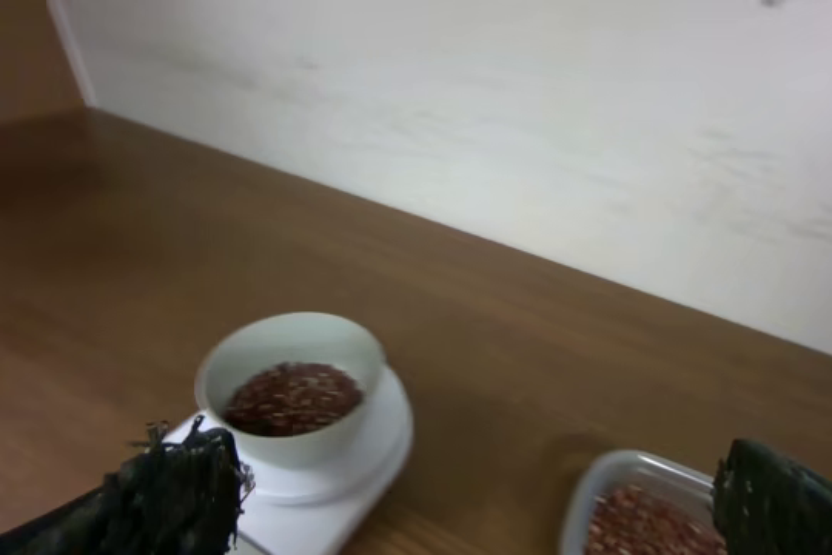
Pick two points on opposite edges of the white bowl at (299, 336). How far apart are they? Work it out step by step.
Actual size ≈ 11.4 cm
Opposite edges: (255, 456), (313, 313)
Size in the image = √((313 − 255)² + (456 − 313)²) = 154 px
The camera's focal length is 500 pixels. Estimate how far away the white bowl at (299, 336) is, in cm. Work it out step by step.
Distance from the camera = focal length × actual size ÷ size in the image = 500 × 11.4 ÷ 154 = 37.0 cm
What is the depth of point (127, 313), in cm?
49.0
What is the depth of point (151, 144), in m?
0.809
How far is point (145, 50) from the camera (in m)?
0.788
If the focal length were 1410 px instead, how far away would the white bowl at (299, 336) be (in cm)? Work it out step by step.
Distance from the camera = focal length × actual size ÷ size in the image = 1410 × 11.4 ÷ 154 = 104.4 cm
